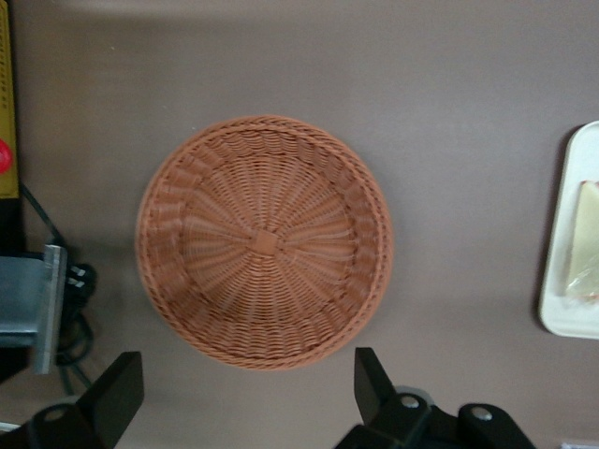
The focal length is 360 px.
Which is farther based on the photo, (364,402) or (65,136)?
(65,136)

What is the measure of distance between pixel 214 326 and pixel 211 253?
91 mm

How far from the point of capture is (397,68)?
1.440 feet

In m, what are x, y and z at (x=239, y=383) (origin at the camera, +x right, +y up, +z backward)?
(-0.086, -0.210, -0.491)

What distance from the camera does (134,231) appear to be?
18.61 inches

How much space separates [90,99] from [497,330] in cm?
60.1

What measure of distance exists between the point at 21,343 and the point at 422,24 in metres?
0.611

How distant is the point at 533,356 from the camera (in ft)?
1.545

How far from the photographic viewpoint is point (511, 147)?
444 millimetres

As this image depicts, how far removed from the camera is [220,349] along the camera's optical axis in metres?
0.436

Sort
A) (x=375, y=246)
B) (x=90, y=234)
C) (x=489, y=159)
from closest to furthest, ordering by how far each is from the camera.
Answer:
(x=375, y=246), (x=489, y=159), (x=90, y=234)

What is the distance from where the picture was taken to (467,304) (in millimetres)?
467

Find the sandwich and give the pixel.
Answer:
[585,243]

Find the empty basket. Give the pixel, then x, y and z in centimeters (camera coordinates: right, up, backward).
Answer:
(264, 241), at (-4.8, -1.6, -45.9)

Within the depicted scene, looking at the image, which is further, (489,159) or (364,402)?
(489,159)

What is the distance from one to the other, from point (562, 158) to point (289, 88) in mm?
347

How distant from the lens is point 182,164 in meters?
0.410

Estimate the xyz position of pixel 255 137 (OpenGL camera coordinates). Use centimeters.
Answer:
(-5.2, 10.4, -41.2)

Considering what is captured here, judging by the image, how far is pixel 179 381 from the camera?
494mm
